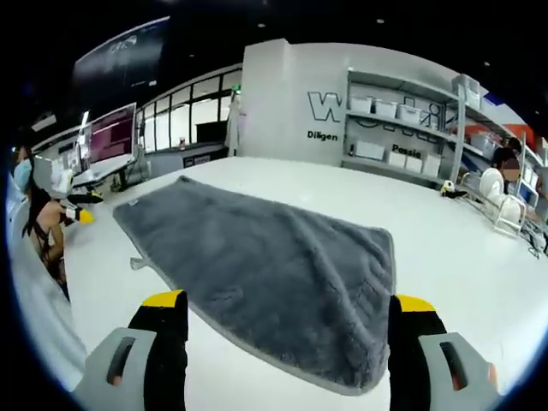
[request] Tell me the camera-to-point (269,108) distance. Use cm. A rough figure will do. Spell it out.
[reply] two hundred forty-nine centimetres
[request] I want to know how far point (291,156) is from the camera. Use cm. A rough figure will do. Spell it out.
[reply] two hundred seventy-eight centimetres
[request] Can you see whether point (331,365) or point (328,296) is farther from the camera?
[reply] point (328,296)
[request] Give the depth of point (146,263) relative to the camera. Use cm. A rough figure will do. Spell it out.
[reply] twenty-three centimetres
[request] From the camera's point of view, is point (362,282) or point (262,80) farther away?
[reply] point (262,80)
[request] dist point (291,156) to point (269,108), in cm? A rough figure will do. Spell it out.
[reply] eighty-seven centimetres
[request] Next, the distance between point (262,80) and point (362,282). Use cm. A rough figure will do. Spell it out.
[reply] three hundred seven centimetres
